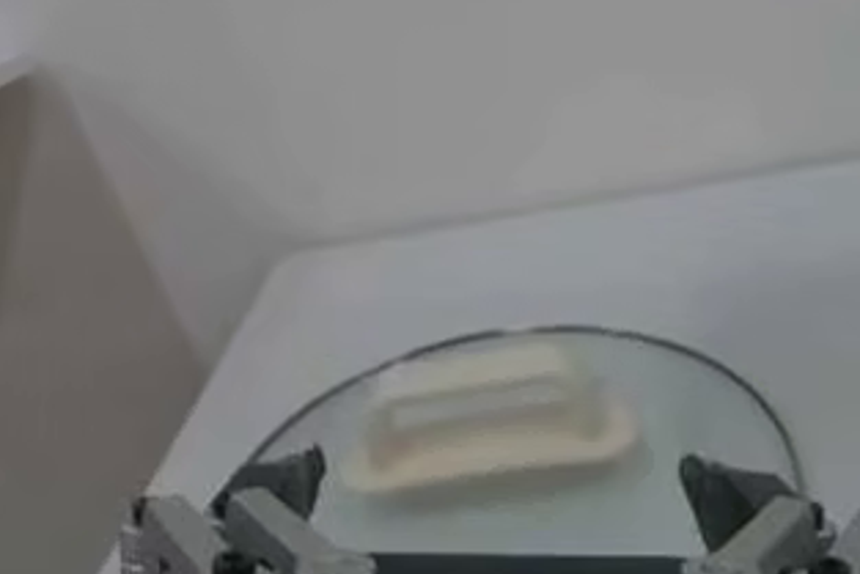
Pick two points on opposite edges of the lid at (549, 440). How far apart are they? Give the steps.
Physical size ≈ 27.6 cm
Edges: (276, 436), (790, 444)
Apparent size = √((790 − 276)² + (444 − 436)²) = 514 px
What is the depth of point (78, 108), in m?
0.754
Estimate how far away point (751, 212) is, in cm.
65.7
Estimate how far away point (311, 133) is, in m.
0.743
